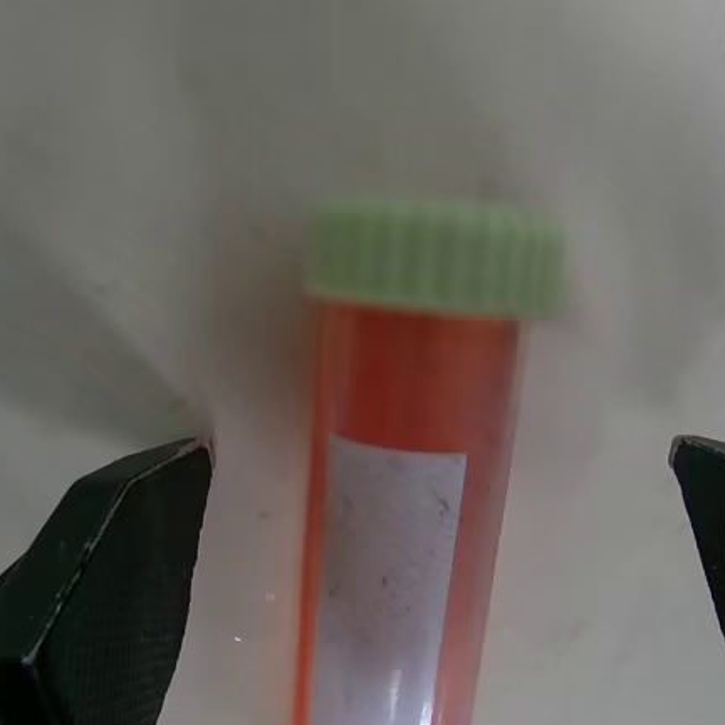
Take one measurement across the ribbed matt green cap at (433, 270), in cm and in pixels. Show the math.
True span ≈ 1.3 cm
Endpoints: (432, 311), (437, 204)
Apparent span = √((437 − 432)² + (311 − 204)²) = 107 px
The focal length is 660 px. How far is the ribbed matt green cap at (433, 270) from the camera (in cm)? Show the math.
Distance from the camera = focal length × true span / apparent span = 660 × 1.3 / 107 = 8.0 cm
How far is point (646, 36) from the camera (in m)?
0.101
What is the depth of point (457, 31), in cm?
9.5
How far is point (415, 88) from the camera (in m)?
0.095
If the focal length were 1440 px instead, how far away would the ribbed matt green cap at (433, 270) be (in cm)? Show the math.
Distance from the camera = focal length × true span / apparent span = 1440 × 1.3 / 107 = 17.5 cm
